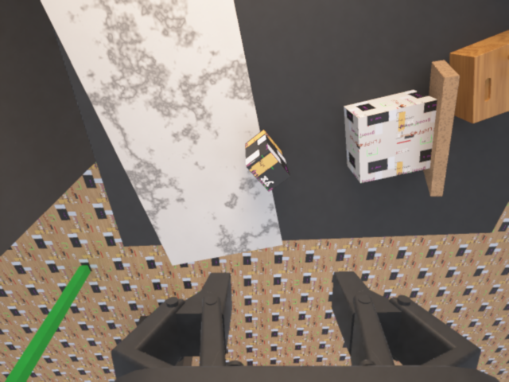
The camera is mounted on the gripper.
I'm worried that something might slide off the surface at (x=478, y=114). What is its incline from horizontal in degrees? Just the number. 0
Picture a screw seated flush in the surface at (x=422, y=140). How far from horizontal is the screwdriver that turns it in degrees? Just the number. 90
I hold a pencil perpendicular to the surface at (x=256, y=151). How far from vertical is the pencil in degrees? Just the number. 90
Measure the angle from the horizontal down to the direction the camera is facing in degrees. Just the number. 59
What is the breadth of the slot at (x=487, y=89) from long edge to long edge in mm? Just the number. 8
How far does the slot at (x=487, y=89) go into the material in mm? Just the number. 4
